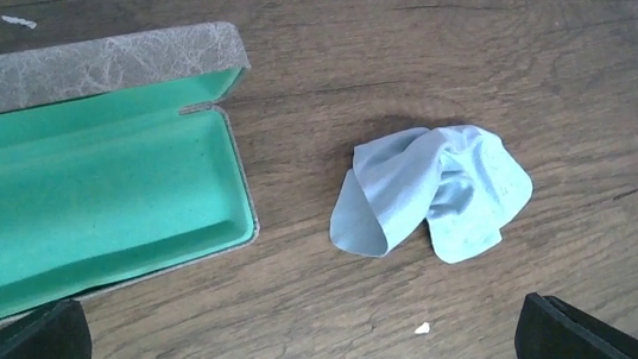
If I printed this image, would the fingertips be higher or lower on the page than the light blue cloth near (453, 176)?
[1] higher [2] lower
2
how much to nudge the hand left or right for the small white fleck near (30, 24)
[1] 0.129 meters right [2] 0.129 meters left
2
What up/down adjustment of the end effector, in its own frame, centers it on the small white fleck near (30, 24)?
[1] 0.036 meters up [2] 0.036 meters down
1
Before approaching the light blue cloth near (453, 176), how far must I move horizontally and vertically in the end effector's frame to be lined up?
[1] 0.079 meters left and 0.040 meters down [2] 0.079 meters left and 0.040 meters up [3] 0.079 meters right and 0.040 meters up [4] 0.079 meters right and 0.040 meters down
4
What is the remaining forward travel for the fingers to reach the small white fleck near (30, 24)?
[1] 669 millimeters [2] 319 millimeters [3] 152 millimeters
3
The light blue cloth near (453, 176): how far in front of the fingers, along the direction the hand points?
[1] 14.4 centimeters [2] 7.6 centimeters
1
